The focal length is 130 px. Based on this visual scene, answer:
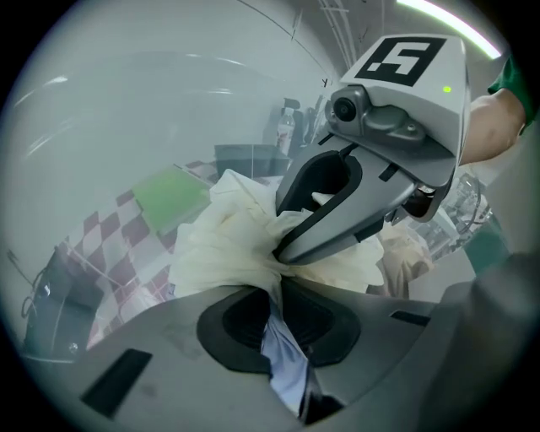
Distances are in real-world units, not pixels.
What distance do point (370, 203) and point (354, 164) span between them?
0.113 ft

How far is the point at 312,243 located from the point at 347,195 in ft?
0.128

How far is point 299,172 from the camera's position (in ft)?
0.367

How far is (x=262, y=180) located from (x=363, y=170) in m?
0.360

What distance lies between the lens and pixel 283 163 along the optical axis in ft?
1.392

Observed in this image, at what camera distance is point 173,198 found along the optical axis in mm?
269

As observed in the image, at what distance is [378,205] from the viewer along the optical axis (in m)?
0.062

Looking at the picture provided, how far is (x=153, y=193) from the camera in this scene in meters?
0.268

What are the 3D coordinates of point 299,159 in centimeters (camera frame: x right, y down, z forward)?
(2.7, -5.5, 11.9)

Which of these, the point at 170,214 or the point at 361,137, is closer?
the point at 361,137

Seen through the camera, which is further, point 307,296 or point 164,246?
point 164,246

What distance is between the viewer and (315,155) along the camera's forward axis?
0.107 metres

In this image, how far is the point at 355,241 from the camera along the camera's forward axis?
77 mm

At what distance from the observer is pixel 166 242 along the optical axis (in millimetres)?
206

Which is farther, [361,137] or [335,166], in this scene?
[335,166]

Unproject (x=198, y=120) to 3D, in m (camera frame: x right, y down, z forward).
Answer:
(-0.256, -0.333, 0.350)

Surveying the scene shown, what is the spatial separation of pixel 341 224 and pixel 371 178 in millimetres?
38

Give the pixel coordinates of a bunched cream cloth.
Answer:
(227, 236)
